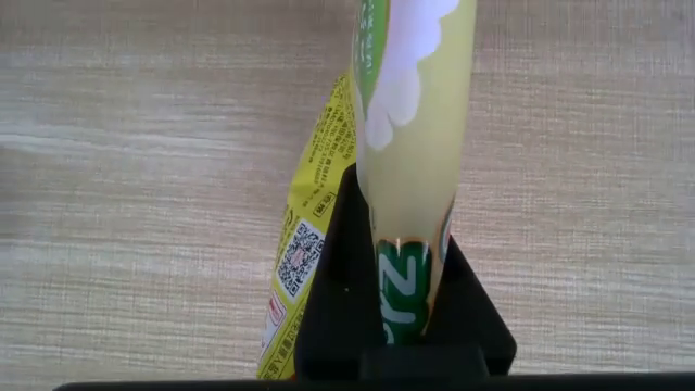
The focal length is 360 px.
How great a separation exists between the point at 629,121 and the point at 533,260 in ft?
0.363

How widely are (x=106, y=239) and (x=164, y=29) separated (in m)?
0.149

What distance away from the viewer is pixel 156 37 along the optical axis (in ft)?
0.806

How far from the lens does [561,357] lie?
21.5 cm

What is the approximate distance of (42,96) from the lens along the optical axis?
0.812 ft

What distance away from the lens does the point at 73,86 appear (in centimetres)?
24.7

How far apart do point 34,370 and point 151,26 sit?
24.0 centimetres

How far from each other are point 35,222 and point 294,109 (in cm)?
19.3

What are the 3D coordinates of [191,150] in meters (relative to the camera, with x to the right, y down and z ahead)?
(-0.105, -0.029, 0.240)

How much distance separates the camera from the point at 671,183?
223mm

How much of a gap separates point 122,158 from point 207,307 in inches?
4.65

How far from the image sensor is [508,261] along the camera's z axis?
0.222 m

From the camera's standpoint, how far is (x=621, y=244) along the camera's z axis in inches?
8.70

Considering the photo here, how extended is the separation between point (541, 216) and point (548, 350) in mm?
82

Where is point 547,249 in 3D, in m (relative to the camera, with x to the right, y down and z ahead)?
(0.127, 0.035, 0.222)

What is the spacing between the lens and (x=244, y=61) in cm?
24.2

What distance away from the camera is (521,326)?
0.712 ft

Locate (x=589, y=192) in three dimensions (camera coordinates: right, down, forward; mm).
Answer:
(155, 0, 225)
